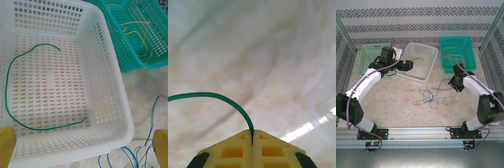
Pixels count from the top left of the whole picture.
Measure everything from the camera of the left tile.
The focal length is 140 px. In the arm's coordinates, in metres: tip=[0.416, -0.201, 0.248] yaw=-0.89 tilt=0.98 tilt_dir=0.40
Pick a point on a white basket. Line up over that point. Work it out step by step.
White basket: at (115, 70)
Where the gripper would land: (48, 146)
Gap right in the image: about 0.119 m
Gap up in the image: about 0.151 m
Image right, in the arm's axes = (cos(yaw), sin(yaw)) = (cos(-0.89), sin(-0.89)) = (0.629, -0.777)
Image up, in the arm's axes = (-sin(yaw), cos(yaw)) = (0.777, 0.629)
Move = gap right * image right + gap up * image up = 0.119 * (0.629, -0.777) + 0.151 * (0.777, 0.629) = (0.192, 0.003) m
Goal = tip + move = (0.416, -0.201) + (0.192, 0.003) = (0.608, -0.198) m
Distance to move = sqrt(0.192^2 + 0.003^2) = 0.192 m
Lined up to begin with (within 0.02 m)? 0.192 >= 0.02, so no
